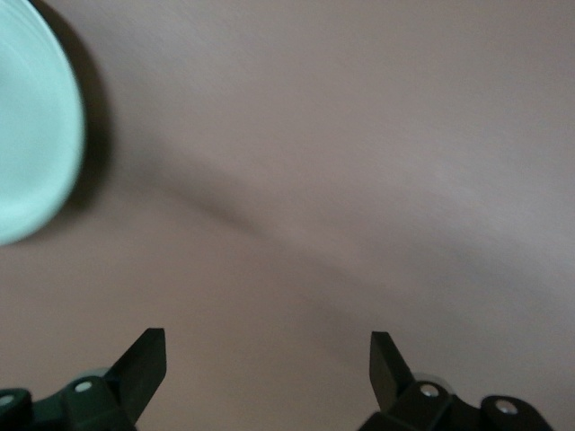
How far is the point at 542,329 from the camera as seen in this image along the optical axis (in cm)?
30.5

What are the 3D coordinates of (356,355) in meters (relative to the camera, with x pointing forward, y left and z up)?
(0.311, -0.059, -0.122)

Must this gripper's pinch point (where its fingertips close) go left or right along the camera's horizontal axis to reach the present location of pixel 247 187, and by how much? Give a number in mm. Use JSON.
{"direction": "left", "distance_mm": 23}

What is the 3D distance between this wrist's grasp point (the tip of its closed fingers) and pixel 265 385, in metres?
0.180

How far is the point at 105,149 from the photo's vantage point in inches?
10.30

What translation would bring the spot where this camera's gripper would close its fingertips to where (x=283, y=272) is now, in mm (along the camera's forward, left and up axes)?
(125, -5, 18)

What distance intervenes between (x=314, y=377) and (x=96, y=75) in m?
0.303

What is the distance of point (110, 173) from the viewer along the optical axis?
0.267m

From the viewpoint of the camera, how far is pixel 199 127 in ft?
0.848

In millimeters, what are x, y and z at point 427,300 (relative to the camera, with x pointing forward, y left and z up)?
(297, -117, -69)

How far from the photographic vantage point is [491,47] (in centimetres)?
24.4

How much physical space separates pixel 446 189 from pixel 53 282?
1.088 ft

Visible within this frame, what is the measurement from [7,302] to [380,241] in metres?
0.321

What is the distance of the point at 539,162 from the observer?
10.44 inches

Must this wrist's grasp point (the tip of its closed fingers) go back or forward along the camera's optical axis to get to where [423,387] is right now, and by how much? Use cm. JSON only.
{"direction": "back", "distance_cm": 5.8}

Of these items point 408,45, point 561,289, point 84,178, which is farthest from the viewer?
point 561,289

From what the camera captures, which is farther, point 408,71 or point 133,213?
point 133,213

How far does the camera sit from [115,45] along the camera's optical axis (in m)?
0.243

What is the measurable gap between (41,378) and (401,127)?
38.2 cm

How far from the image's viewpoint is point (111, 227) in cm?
27.8

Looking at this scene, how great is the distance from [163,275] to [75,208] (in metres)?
0.086

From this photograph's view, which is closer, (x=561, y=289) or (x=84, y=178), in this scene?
(x=84, y=178)

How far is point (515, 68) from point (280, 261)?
22.5 cm

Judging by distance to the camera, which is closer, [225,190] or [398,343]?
[225,190]

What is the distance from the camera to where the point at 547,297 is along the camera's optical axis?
29.6 cm

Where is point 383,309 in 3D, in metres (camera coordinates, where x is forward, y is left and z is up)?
(0.299, -0.080, -0.077)

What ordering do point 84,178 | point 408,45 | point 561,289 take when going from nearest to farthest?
point 408,45 < point 84,178 < point 561,289
